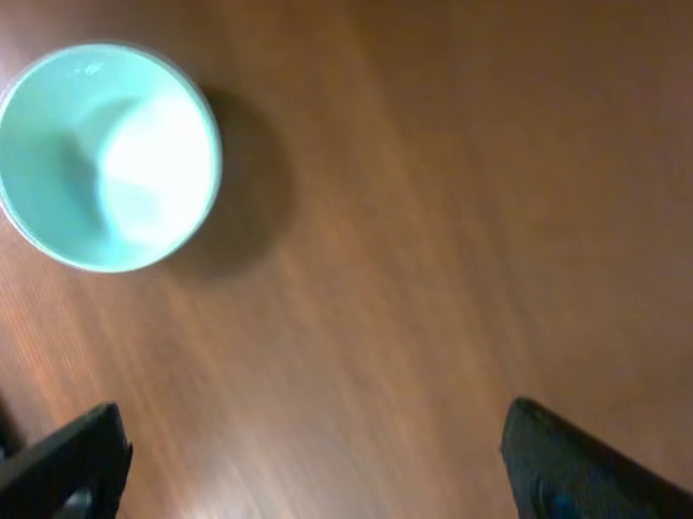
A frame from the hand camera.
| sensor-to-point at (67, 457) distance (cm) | 7.1 |
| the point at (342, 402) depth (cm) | 31.9 |
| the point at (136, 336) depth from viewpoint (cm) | 30.1 |
